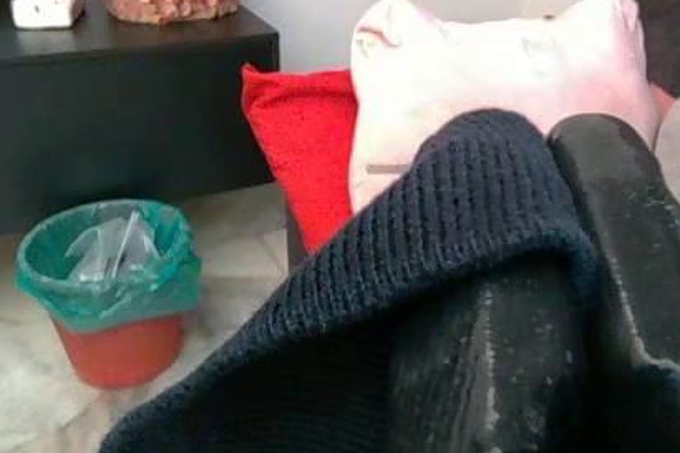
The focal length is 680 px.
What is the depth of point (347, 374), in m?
0.072
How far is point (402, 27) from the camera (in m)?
0.757
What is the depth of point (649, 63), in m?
1.011
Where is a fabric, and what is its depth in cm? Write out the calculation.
Location: (301, 115)
Edges: (299, 75), (299, 231)
Apparent span = 231 - 75 = 156 px
Actual span ≈ 19.7 cm
Depth = focal length × actual span / apparent span = 680 × 19.7 / 156 = 85.9 cm
